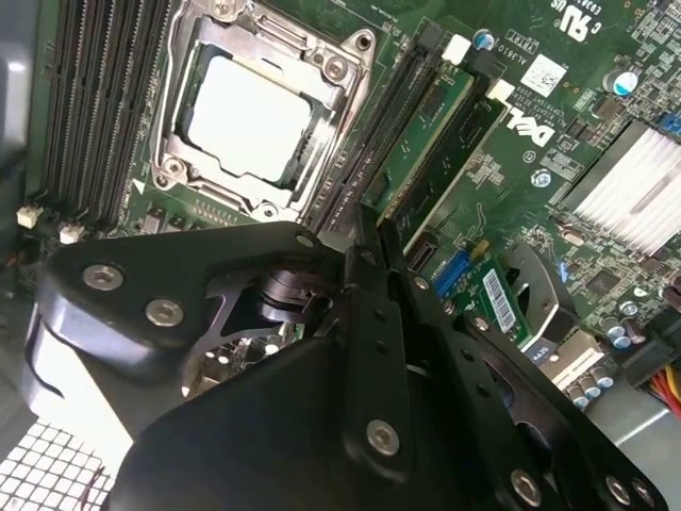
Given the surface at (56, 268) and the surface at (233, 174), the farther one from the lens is the surface at (233, 174).
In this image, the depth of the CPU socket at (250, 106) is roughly 16.8 cm.
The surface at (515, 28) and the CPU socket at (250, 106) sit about 10.4 cm from each other.
